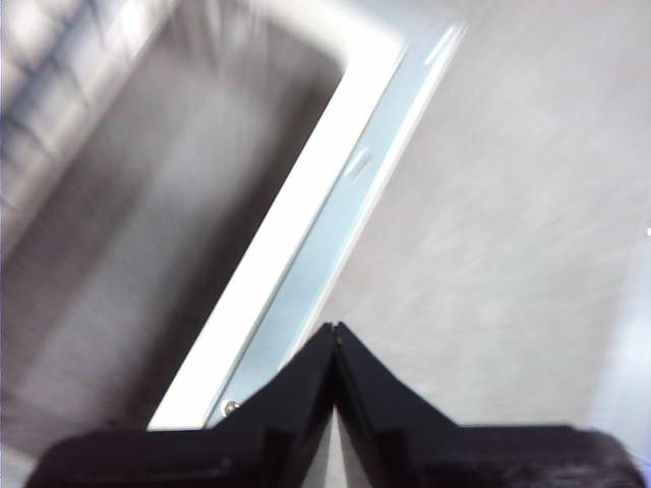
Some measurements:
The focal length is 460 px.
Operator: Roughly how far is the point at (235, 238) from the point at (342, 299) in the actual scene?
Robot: 0.073 meters
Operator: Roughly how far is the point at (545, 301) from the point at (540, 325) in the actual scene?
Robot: 0.017 meters
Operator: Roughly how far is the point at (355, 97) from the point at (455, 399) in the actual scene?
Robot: 0.187 meters
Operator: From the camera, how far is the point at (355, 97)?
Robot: 0.255 meters
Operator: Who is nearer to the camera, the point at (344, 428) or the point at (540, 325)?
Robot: The point at (344, 428)
